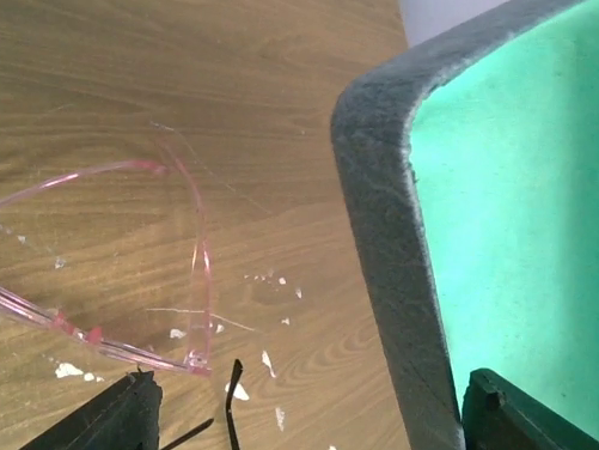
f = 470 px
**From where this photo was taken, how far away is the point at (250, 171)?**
Approximately 14.4 in

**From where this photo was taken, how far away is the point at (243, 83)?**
Approximately 14.9 in

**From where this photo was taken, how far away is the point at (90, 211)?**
Approximately 10.4 in

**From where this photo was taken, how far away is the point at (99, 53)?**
Approximately 11.2 in

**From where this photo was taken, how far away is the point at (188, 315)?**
Approximately 11.8 in

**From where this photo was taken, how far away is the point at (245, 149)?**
Approximately 14.4 in

